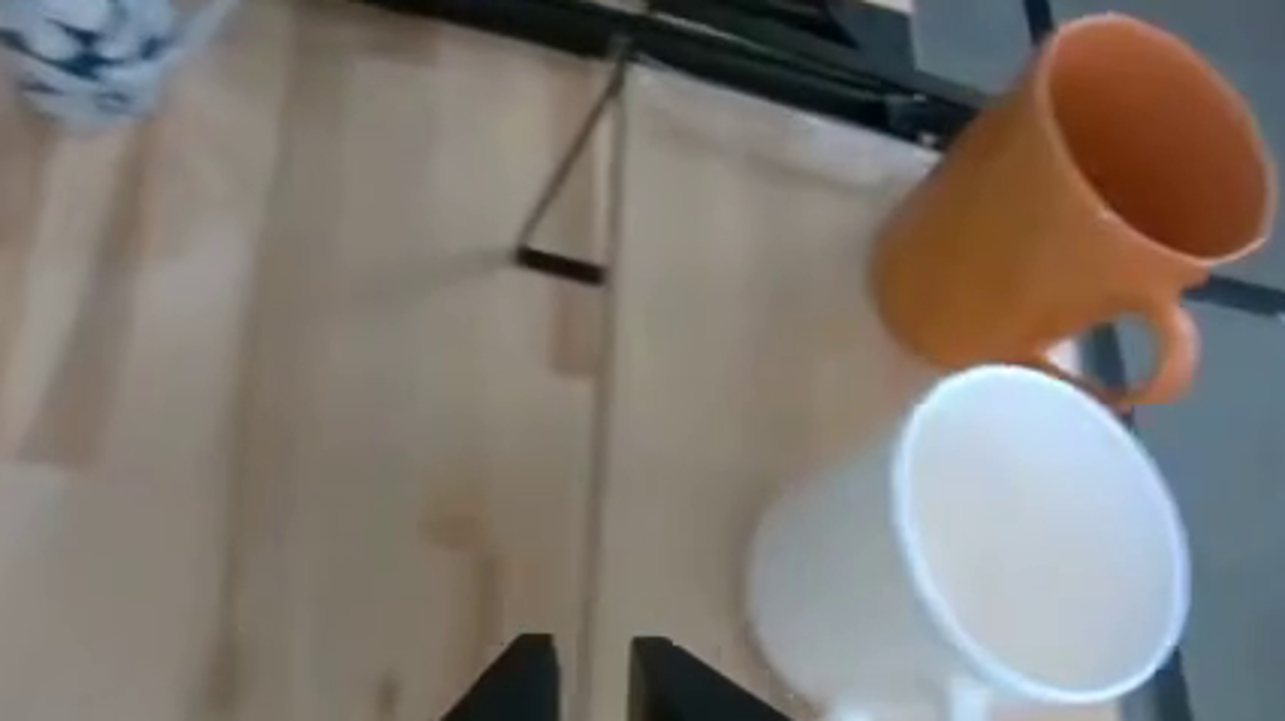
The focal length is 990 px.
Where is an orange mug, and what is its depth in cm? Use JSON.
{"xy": [981, 260], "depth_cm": 31.5}
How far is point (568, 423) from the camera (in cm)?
48.1
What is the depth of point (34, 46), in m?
0.396
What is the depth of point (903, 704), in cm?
26.8
